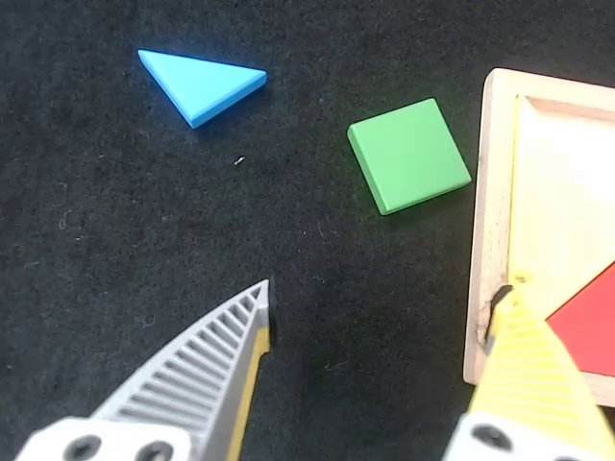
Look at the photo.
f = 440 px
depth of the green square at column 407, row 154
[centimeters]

~15.9 centimetres

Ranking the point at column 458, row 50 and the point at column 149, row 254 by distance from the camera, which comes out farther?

the point at column 458, row 50

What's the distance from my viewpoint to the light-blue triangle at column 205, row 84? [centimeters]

~15.9 centimetres

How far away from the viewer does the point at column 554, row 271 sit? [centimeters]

~16.1 centimetres

